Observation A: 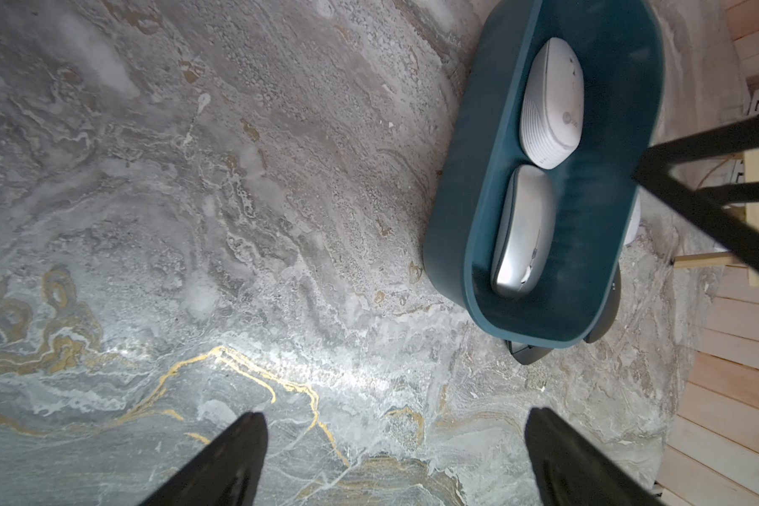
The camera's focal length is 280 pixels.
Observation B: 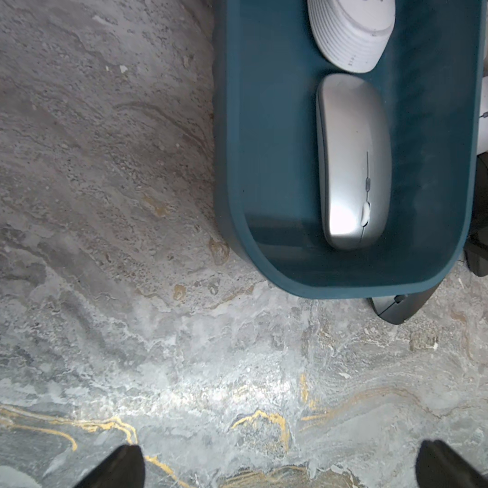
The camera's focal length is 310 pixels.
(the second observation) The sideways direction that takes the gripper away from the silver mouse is left.
